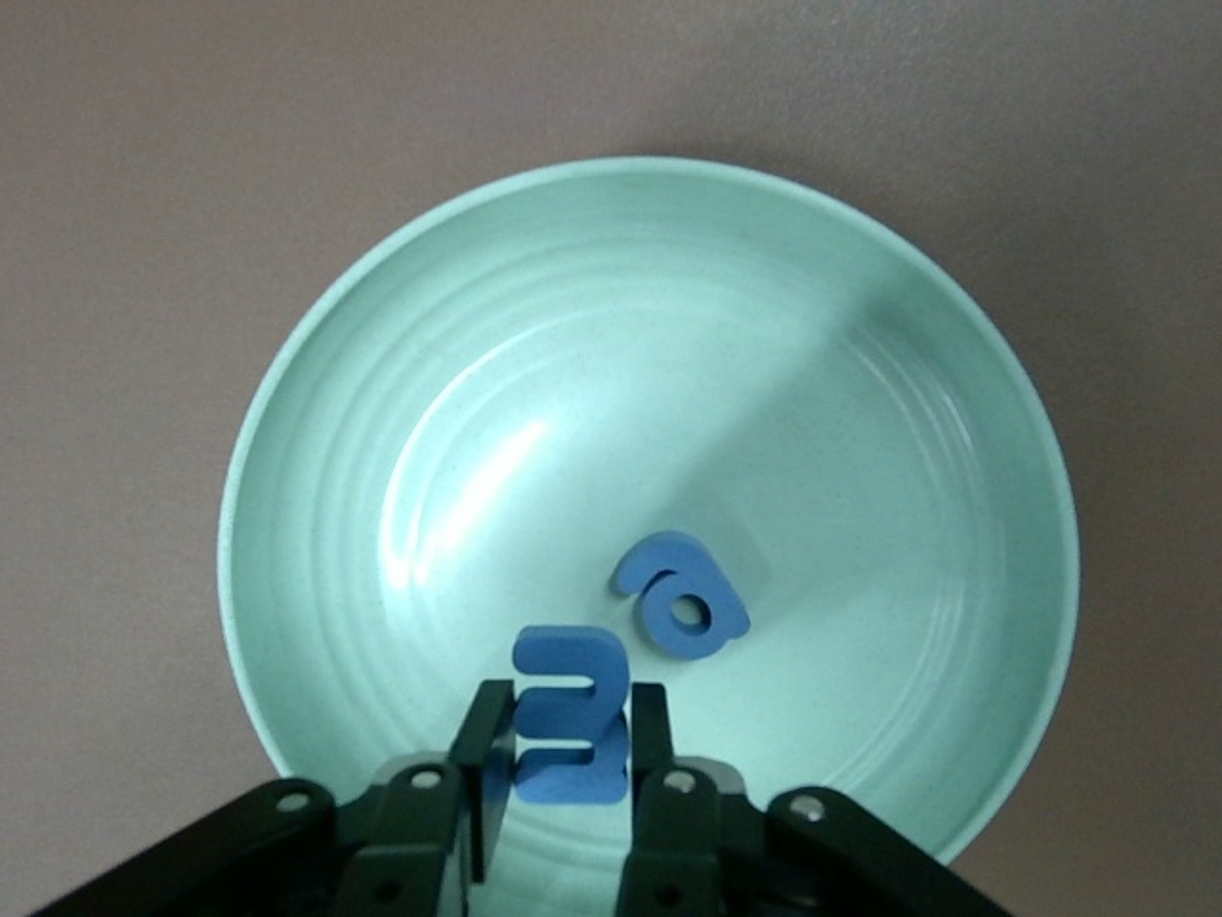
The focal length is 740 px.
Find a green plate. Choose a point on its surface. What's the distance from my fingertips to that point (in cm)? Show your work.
Where the fingertips would meet: pixel (570, 746), depth ~ 16.4 cm
Green plate: pixel (596, 354), depth ~ 18.4 cm
Forward = object depth - fingertip depth = 18.4 - 16.4 = 2.0 cm
Right of the fingertips ~ 0.5 cm
Down from the fingertips ~ -9.0 cm
Distance = sqrt(forward**2 + right**2 + down**2) = sqrt(2.0**2 + 0.5**2 + (-9.0)**2) = 9.2 cm
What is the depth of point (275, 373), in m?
0.164
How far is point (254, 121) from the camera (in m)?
0.182
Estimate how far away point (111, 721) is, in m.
0.214
